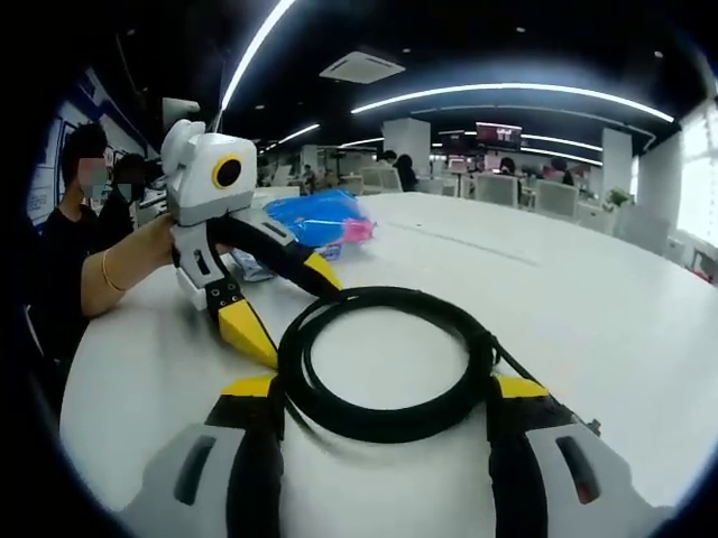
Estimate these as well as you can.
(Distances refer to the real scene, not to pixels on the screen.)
Q1. distance between pixel (x=435, y=105) and pixel (x=524, y=286)? Reply in plain English.
A1. As the crow flies, pixel (x=435, y=105) to pixel (x=524, y=286) is 226.2 inches.

Q2. distance between pixel (x=559, y=290) and pixel (x=485, y=168)? Reply in plain English.
A2. As the crow flies, pixel (x=559, y=290) to pixel (x=485, y=168) is 127.1 inches.

Q3. distance between pixel (x=251, y=389) and pixel (x=440, y=335)? Reply in plain English.
A3. As the crow flies, pixel (x=251, y=389) to pixel (x=440, y=335) is 5.0 inches.

Q4. Could you estimate how far pixel (x=251, y=389) is from the camera? Reply in plain English.
A4. From the viewpoint of this photo, pixel (x=251, y=389) is 3.3 inches away.

